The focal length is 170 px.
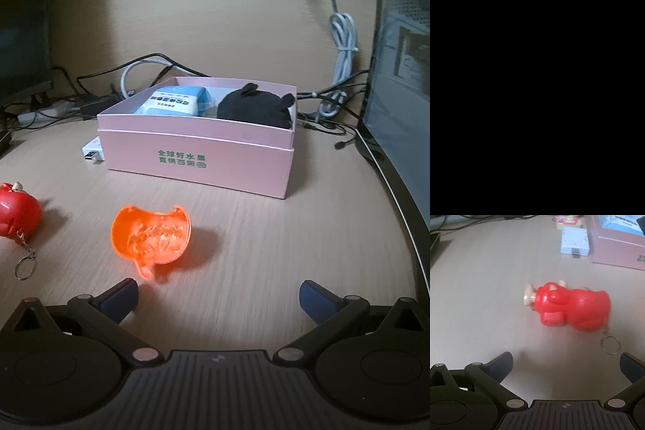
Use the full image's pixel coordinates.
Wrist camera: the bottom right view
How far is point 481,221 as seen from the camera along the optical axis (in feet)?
1.16

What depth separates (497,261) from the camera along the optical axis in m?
0.26

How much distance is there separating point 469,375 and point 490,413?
1.42 inches

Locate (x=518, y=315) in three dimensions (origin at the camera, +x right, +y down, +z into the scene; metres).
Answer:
(-0.022, -0.008, 0.206)

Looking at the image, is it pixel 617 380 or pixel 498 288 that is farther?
pixel 498 288

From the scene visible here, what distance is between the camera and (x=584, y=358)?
0.570ft

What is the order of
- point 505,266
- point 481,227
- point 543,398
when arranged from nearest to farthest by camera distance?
point 543,398 < point 505,266 < point 481,227

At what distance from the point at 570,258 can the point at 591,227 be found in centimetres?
8.0

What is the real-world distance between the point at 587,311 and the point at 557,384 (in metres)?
0.08

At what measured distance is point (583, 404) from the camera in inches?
2.46

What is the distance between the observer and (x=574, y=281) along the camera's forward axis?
0.23m

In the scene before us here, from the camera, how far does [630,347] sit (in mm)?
176

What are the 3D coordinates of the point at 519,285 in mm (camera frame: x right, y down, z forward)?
(-26, -50, 231)

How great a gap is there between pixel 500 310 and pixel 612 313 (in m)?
0.14

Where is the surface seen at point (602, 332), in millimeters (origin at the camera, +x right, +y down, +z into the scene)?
(75, 13, 188)

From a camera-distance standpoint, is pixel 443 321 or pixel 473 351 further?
pixel 443 321

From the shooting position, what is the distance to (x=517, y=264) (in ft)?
0.84

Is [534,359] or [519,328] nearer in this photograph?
[534,359]

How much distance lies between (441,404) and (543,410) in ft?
0.14

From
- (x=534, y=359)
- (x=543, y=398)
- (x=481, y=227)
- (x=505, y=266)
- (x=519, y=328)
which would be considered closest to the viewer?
(x=543, y=398)

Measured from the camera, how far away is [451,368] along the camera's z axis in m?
0.17

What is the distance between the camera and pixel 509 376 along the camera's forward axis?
16.7 cm

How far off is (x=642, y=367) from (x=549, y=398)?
9.5 cm
